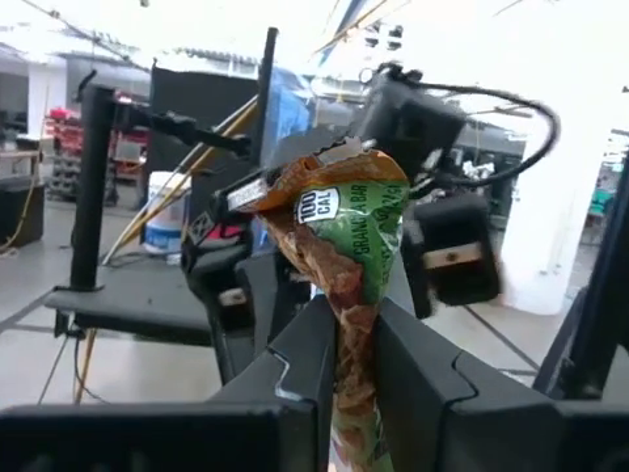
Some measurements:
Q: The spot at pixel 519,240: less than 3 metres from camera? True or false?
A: false
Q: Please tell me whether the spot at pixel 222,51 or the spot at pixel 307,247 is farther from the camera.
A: spot at pixel 222,51
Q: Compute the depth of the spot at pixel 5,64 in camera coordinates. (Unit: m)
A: 4.48
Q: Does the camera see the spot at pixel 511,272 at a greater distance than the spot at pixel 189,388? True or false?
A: true
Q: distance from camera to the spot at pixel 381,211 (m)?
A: 0.09
